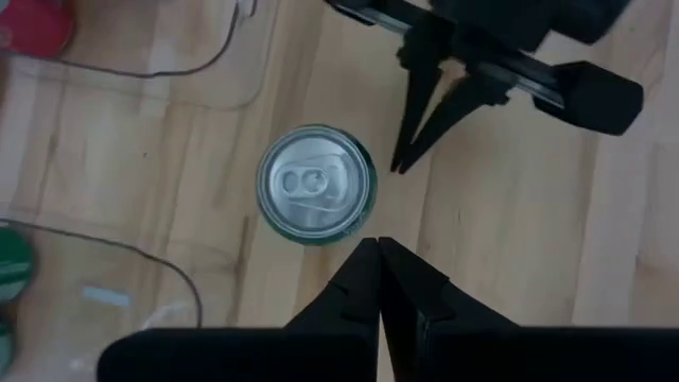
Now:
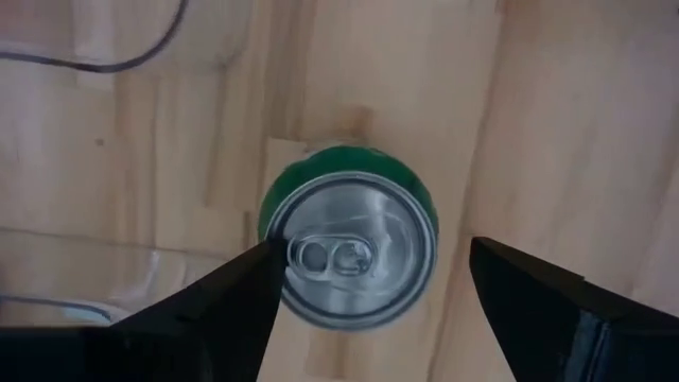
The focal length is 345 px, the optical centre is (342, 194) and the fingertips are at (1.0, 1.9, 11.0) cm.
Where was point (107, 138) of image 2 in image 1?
[150, 152]
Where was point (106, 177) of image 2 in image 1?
[143, 181]
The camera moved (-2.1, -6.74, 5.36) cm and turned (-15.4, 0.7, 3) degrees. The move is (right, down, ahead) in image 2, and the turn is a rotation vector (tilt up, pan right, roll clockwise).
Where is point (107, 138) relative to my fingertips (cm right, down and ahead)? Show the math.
Same point in image 1: (150, 152)
Lens distortion: small
Corrected for the turn = (150, 152) rotated by (15.4, -0.7, -3) degrees = (126, 63)
Shift in y = 63 - 138 = -75 px
Pixels from centre = 63 - 194 = -131 px
Depth = (focal length * move down - pixels from centre * move ahead) / shift = (345 * (-6.74) - (-131) * 5.36) / (-75) = (-2325.3 - (-702.16)) / (-75) = -1623.14 / (-75) = 21.6 cm
Right of the camera = (x - centre x) * depth / focal length = (107 - 342) * 21.6 / 345 = -14.7 cm
Down from the camera = (y - centre y) * depth / focal length = (138 - 194) * 21.6 / 345 = -3.5 cm
From the fingertips = (right, down, depth) - fingertips = (-14.7, -3.5, 21.6) - (1.0, 1.9, 11.0) = (-15.7, -5.4, 10.6) cm
Between the fingers? no
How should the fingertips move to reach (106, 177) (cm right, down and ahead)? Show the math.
Same point in image 1: (143, 181)
Lens distortion: small
Corrected for the turn = (143, 181) rotated by (15.4, -0.7, -3) degrees = (125, 96)
Shift in y = 96 - 177 = -81 px
Pixels from centre = 96 - 194 = -98 px
Depth = (focal length * move down - pixels from centre * move ahead) / shift = (345 * (-6.74) - (-98) * 5.36) / (-81) = (-2325.3 - (-525.28)) / (-81) = -1800.02 / (-81) = 22.2 cm
Right of the camera ≈ -15.4 cm
Down from the camera ≈ -1.1 cm
From the fingertips = (right, down, depth) - fingertips = (-15.4, -1.1, 22.2) - (1.0, 1.9, 11.0) = (-16.4, -3.0, 11.2) cm
Between the fingers? no
